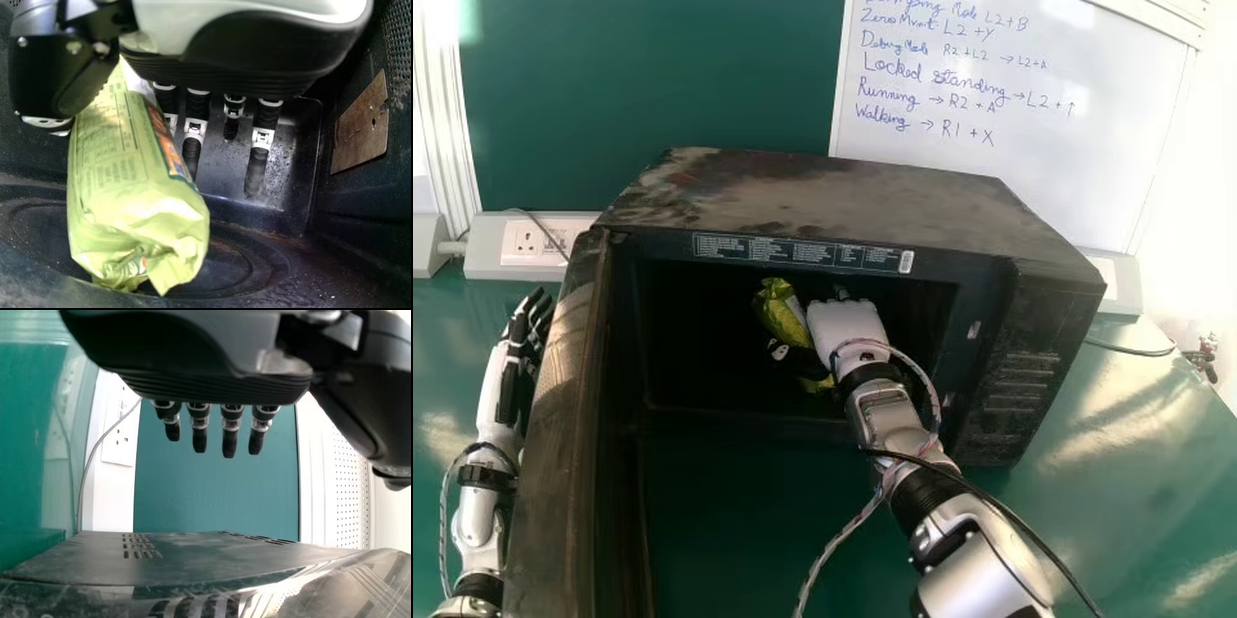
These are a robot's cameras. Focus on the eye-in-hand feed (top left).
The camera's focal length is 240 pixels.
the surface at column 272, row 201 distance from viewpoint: 31.2 centimetres
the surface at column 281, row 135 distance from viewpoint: 32.2 centimetres
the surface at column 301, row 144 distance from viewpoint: 31.1 centimetres
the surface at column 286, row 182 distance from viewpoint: 31.1 centimetres
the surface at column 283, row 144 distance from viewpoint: 32.0 centimetres
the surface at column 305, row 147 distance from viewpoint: 30.5 centimetres
